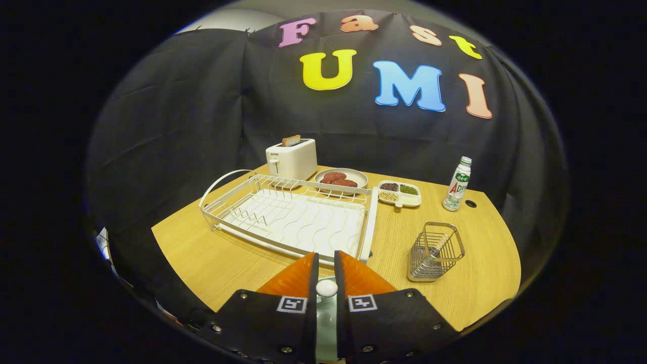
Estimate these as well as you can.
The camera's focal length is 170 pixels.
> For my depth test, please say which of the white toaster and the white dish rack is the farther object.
white toaster
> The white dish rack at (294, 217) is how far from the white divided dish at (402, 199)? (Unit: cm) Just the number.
33.2
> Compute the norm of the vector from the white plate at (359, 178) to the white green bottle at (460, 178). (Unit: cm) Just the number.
38.2
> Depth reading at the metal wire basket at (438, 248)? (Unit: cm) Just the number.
28.2
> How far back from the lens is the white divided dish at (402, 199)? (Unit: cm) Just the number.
48.8
